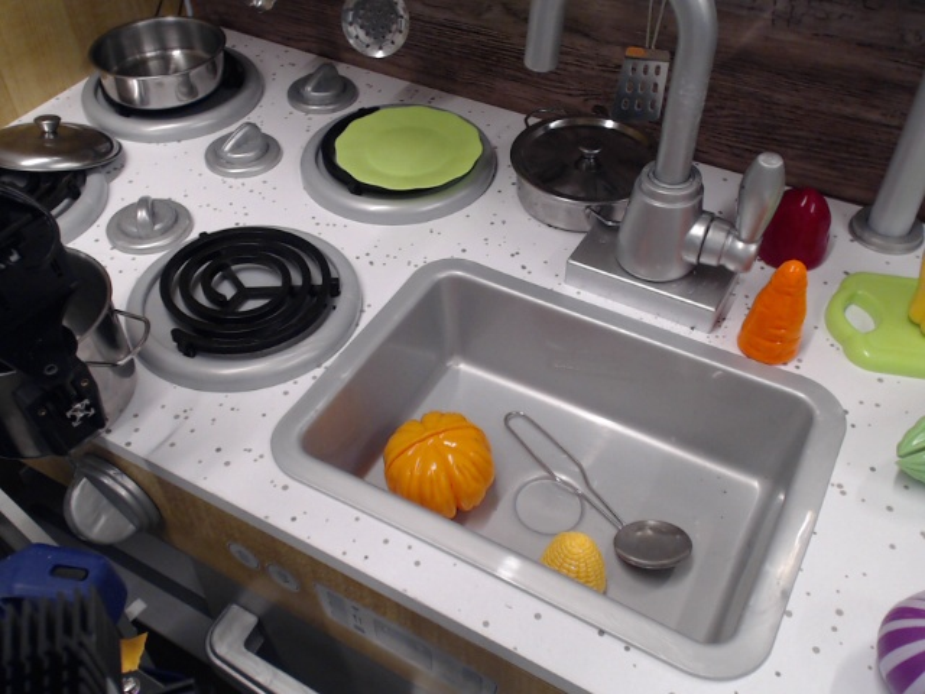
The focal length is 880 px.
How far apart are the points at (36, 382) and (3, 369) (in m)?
0.076
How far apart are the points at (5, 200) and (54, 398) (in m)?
0.079
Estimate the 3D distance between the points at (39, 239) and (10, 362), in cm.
4.9
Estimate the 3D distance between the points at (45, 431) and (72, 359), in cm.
3.2
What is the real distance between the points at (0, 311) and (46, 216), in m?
0.042
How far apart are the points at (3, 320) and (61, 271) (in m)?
0.029
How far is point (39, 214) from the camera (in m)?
0.337
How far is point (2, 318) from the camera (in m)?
0.347
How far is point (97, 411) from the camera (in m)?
0.382
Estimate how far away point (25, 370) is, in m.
0.339
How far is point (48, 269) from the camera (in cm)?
35.3
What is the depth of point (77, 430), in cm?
38.8
